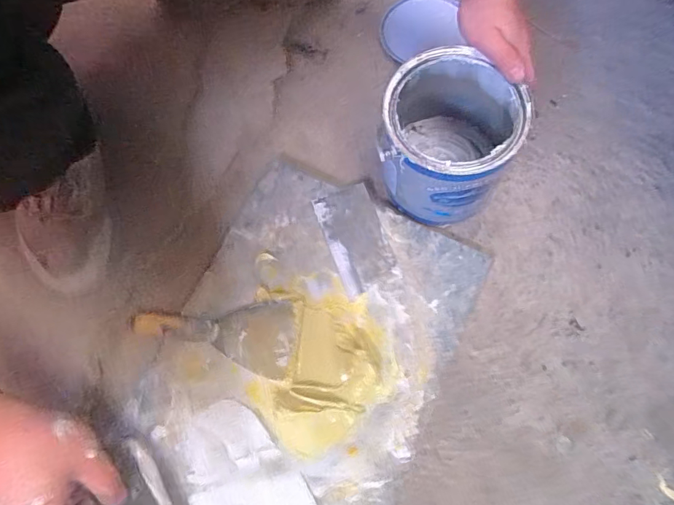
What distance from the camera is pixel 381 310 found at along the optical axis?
527mm

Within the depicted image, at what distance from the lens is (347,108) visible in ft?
2.052

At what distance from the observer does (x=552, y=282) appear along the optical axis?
0.546 m

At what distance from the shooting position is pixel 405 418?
1.617 ft

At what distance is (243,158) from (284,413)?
0.341 meters

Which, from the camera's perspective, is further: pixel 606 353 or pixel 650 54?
pixel 650 54

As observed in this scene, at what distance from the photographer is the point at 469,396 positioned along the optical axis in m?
0.504

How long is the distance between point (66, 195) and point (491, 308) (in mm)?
527

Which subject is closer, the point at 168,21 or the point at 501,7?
the point at 501,7

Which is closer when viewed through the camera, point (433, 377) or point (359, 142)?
point (433, 377)

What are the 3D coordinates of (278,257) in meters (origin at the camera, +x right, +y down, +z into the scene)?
(-0.076, 0.006, 0.551)

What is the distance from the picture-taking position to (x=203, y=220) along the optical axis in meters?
0.574

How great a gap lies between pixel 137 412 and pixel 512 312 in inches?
18.55

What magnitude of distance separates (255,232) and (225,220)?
0.046m

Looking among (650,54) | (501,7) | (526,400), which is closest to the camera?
(501,7)

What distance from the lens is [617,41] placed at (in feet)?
1.998

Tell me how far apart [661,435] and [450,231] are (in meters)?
0.341

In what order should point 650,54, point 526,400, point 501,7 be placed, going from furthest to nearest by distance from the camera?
point 650,54 > point 526,400 > point 501,7

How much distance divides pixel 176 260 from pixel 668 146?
2.309ft

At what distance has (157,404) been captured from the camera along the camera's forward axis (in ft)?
1.676

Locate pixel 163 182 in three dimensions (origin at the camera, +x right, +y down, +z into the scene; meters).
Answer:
(-0.237, -0.096, 0.587)

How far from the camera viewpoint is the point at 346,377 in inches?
19.55

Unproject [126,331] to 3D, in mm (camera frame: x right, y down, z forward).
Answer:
(-259, 97, 537)
